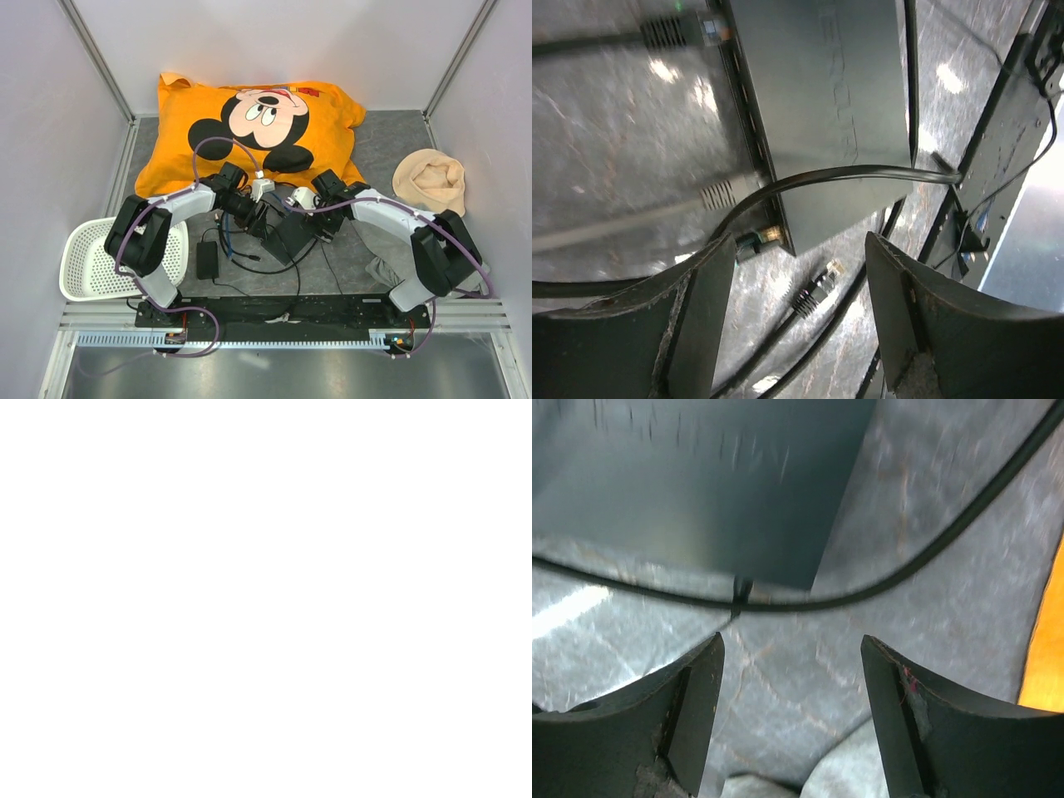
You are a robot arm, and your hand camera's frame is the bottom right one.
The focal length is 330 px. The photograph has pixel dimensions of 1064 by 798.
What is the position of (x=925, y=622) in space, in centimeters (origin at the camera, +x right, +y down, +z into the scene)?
(7.3, 1.3, 18.4)

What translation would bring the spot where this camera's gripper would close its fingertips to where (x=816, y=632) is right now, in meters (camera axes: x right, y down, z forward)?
(0.013, -0.002, 0.036)

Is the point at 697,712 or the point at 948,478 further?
the point at 948,478

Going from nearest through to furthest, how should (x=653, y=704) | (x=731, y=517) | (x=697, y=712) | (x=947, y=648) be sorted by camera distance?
1. (x=653, y=704)
2. (x=697, y=712)
3. (x=731, y=517)
4. (x=947, y=648)

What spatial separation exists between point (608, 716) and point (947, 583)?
6.40 inches

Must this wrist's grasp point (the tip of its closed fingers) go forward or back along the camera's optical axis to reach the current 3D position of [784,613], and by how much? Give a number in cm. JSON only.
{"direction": "forward", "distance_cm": 2.9}

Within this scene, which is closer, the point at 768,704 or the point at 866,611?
the point at 866,611

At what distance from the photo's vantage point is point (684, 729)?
9.8cm

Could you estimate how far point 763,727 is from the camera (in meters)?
0.225

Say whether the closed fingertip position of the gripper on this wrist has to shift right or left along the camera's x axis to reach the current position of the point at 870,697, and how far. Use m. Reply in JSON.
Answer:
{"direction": "right", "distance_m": 0.033}

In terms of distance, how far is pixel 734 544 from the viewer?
138mm

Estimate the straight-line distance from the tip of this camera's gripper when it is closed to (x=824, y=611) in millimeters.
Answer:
36

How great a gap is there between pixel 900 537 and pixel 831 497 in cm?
4.7

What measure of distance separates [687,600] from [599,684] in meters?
0.089

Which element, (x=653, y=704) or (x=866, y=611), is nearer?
(x=653, y=704)

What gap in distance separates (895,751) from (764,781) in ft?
0.608

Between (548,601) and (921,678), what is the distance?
18.4cm

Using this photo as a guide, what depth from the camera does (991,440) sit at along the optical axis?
0.448 ft

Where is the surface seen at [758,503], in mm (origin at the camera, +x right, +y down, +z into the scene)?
(-15, -39, 131)

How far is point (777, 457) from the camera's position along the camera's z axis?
124mm

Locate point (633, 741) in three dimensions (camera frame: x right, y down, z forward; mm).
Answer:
(-34, 30, 67)

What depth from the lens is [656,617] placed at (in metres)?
0.177

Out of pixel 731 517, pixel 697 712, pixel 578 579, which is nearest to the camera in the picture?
pixel 697 712

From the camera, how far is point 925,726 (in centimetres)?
8.0

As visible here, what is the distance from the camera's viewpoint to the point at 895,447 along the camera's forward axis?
137mm

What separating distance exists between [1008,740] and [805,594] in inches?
5.06

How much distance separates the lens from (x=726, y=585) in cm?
16.8
